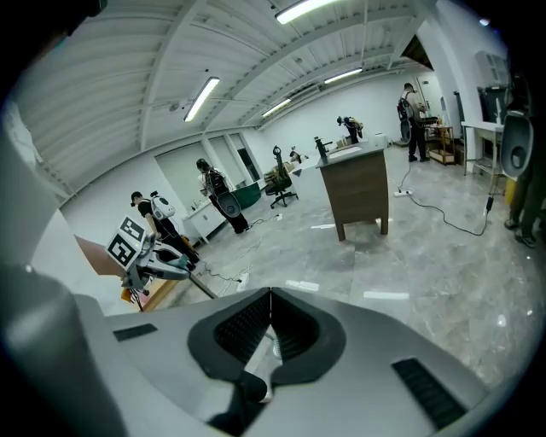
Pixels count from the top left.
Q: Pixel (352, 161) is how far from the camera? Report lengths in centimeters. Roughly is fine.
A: ~75 cm.
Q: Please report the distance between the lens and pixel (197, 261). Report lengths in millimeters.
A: ~2193 mm.
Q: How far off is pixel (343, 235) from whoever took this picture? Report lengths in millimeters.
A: ~1125 mm.
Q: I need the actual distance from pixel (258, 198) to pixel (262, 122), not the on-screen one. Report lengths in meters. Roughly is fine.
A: ~3.47 m.
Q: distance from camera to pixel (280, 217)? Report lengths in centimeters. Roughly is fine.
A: ~223 cm.
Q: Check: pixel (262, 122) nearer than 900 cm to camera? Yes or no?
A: Yes.
